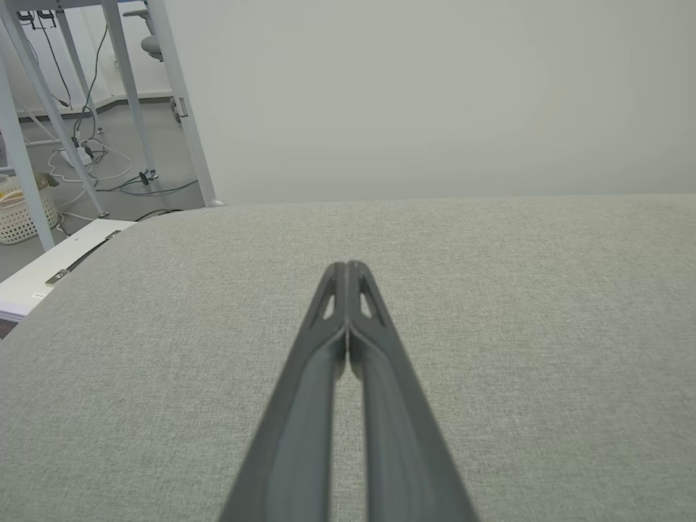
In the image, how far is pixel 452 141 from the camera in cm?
64.6

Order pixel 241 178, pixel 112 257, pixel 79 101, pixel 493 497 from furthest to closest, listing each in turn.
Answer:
pixel 79 101 → pixel 241 178 → pixel 112 257 → pixel 493 497

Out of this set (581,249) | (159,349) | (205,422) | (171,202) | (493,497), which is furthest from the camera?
(171,202)

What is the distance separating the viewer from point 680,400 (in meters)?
0.226

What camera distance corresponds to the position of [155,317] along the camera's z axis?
307 mm

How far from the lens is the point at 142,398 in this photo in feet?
0.804

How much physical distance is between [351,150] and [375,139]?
0.158ft

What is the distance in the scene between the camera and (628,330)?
0.270 metres

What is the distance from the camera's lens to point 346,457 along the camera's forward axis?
0.210 m

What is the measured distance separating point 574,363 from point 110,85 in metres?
3.278

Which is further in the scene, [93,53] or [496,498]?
[93,53]

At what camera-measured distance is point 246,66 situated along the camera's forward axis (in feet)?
1.941

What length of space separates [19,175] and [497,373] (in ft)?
3.917

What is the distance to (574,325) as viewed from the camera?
276mm

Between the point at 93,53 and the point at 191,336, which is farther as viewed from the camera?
the point at 93,53

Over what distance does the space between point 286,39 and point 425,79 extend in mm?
241

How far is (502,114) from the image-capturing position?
0.612 metres

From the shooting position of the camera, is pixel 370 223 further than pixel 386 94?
No

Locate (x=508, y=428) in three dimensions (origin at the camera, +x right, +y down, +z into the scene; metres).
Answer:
(0.097, 0.102, 0.219)

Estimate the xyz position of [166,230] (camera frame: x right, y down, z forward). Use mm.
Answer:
(-235, -40, 445)

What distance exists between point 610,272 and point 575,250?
3.7cm

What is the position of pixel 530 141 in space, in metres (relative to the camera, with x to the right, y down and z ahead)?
(0.329, -0.216, 0.638)

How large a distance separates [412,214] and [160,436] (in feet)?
1.092
